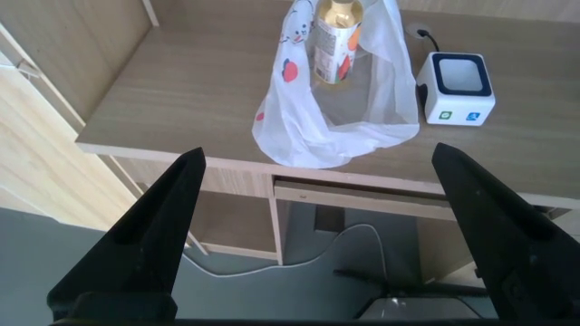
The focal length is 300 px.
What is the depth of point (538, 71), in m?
0.606
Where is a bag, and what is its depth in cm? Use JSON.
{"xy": [321, 125], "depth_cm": 36.5}
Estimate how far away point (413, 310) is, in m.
1.020
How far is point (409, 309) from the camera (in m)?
1.022
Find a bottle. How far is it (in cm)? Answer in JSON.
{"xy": [339, 18], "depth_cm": 45.6}
